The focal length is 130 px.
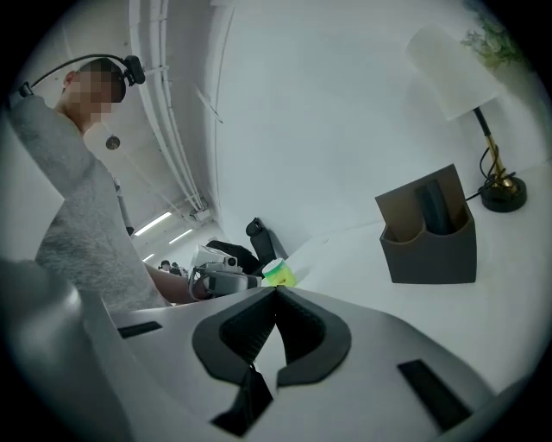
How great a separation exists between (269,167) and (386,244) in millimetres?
802

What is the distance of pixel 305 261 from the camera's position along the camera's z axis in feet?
1.93

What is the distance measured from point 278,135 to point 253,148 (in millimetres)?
296

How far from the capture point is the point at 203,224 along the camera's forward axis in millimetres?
5126

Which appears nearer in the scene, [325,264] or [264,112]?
[325,264]

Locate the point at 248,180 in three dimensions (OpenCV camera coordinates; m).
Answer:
(-0.259, -0.400, 1.173)

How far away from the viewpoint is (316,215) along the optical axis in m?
0.73

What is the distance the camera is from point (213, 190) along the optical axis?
9.004 ft

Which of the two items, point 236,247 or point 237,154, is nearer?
point 237,154

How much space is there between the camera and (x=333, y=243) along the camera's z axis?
56.4 cm

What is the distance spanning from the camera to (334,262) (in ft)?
1.40

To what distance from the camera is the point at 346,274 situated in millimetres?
329

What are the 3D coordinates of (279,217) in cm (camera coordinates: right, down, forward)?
(2.8, -5.5, 109.3)

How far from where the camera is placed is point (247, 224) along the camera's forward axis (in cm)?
194.7

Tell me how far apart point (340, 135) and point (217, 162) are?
5.462 ft

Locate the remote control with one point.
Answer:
[435, 208]

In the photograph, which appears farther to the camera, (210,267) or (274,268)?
(274,268)

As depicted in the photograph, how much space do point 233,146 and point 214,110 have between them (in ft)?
1.40
